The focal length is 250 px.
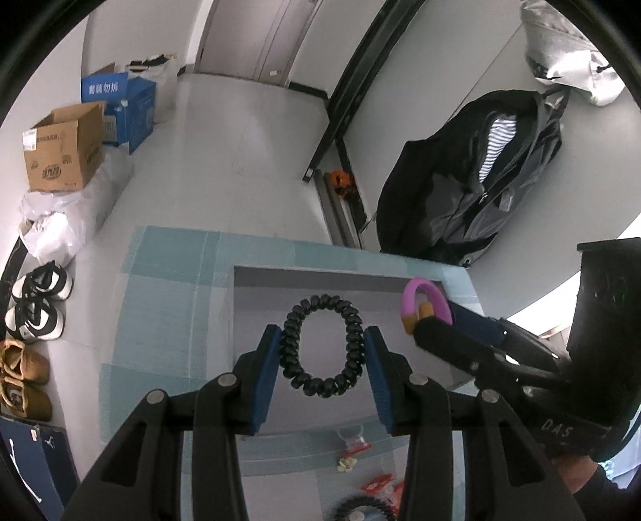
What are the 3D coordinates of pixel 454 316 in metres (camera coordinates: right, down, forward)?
(0.095, 0.031, 0.157)

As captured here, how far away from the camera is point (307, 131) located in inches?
52.03

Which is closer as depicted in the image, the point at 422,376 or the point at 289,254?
the point at 422,376

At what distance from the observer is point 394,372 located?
0.267 feet

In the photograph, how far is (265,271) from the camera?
0.480 feet

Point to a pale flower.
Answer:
[346,463]

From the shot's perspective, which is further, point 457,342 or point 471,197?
point 471,197

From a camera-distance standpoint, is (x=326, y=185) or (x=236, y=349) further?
(x=326, y=185)

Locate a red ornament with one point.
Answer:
(381,487)

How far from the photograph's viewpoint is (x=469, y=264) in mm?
394

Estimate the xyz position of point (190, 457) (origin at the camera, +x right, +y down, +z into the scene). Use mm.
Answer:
(-86, 121, 110)

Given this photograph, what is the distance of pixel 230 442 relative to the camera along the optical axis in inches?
2.03

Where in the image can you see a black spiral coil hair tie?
(323, 346)

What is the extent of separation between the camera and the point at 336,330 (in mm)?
204

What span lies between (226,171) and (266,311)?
34.72 inches

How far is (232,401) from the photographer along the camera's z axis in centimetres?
6.9

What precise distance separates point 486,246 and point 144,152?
121.4 cm

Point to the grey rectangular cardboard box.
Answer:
[321, 277]

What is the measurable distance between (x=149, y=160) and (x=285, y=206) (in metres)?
0.618

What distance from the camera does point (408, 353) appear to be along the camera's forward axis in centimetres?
20.9

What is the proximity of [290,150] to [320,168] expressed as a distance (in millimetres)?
188
